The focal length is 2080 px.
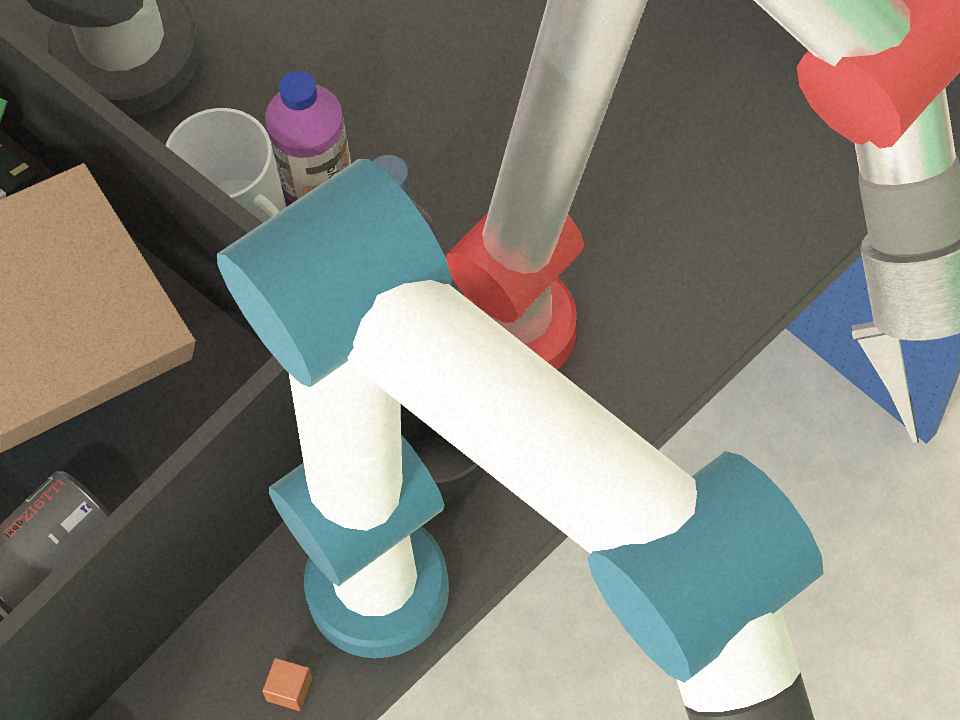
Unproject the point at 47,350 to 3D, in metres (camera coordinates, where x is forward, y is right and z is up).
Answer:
(1.529, -0.318, 0.007)

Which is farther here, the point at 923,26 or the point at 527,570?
the point at 527,570

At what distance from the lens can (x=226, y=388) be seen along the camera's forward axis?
1.74 metres

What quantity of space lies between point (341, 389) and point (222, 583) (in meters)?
0.52

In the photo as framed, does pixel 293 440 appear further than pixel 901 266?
Yes

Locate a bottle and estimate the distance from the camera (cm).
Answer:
[306, 134], 171.6 cm

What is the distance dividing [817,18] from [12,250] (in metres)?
0.68

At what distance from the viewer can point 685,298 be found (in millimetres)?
1760

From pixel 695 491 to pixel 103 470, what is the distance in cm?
74.3

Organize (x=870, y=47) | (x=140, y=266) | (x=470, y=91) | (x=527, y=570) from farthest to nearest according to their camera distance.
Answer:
(x=470, y=91) → (x=527, y=570) → (x=140, y=266) → (x=870, y=47)

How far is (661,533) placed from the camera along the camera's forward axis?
1082 millimetres

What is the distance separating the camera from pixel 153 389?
173.8 centimetres

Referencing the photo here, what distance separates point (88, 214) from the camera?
1581mm

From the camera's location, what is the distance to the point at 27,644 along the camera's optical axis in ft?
4.74

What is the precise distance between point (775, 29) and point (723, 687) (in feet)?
3.03

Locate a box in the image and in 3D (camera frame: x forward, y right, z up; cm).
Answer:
(75, 307), at (154.7, -30.1, 3.9)

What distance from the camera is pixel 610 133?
1836 mm

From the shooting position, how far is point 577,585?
2.56 metres

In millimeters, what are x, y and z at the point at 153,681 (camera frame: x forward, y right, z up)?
(1629, -256, -252)
